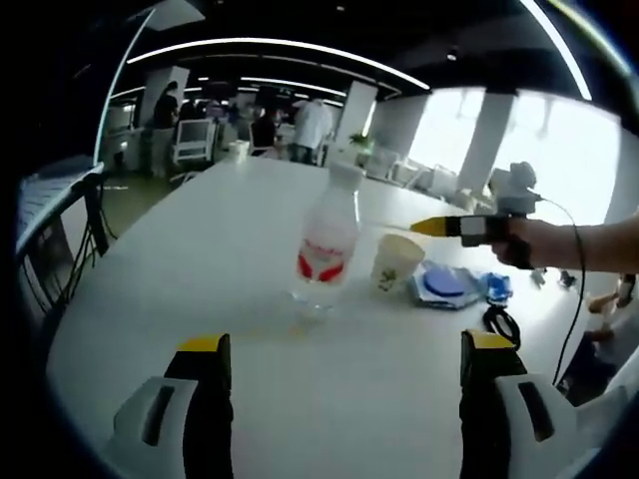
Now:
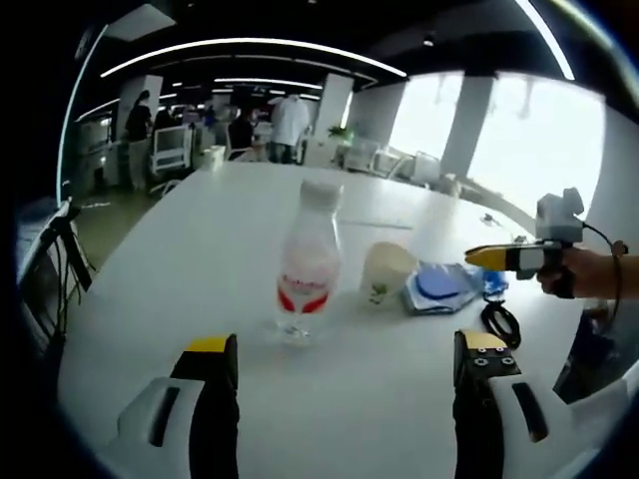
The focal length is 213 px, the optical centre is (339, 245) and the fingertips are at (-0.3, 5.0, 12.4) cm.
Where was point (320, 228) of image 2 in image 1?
[342, 204]
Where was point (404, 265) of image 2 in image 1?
[413, 254]
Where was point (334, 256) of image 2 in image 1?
[354, 229]
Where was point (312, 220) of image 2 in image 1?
[336, 196]
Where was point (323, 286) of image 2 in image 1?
[341, 254]
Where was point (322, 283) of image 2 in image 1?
[341, 251]
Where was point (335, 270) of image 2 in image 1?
[353, 243]
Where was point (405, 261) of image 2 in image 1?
[414, 251]
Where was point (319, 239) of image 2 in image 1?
[341, 213]
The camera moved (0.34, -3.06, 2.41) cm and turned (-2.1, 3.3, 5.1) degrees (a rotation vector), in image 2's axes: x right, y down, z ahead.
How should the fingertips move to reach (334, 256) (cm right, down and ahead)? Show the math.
In image 1: (354, 229)
Lens distortion: small
Corrected for the turn = (354, 229) rotated by (2.1, -3.3, -5.1) degrees = (340, 220)
Shift in y = 220 - 256 = -36 px
Pixels from centre = 220 - 245 = -25 px
Depth = (focal length × move down - pixels from centre × move ahead) / shift = (213 × (-3.06) - (-25) × 2.41) / (-36) = (-651.78 - (-60.25)) / (-36) = -591.53 / (-36) = 16.4 cm
Right of the camera = (x - centre x) × depth / focal length = (334 - 339) × 16.4 / 213 = -0.4 cm
Down from the camera = (y - centre y) × depth / focal length = (256 - 245) × 16.4 / 213 = 0.8 cm
From the fingertips = (right, down, depth) - fingertips = (-0.4, 0.8, 16.4) - (-0.3, 5.0, 12.4) = (-0.1, -4.2, 4.0) cm
Is that point where the fingertips would close? no
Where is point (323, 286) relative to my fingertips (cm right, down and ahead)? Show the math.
In image 1: (341, 254)
Lens distortion: small
Corrected for the turn = (341, 254) rotated by (2.1, -3.3, -5.1) degrees = (329, 247)
Shift in y = 247 - 286 = -39 px
Pixels from centre = 247 - 245 = 2 px
Depth = (focal length × move down - pixels from centre × move ahead) / shift = (213 × (-3.06) - 2 × 2.41) / (-39) = (-651.78 - 4.82) / (-39) = -656.6 / (-39) = 16.8 cm
Right of the camera ≈ -1.2 cm
Down from the camera ≈ 3.4 cm
From the fingertips = (right, down, depth) - fingertips = (-1.2, 3.4, 16.8) - (-0.3, 5.0, 12.4) = (-0.9, -1.6, 4.4) cm
Is that point where the fingertips would close? no
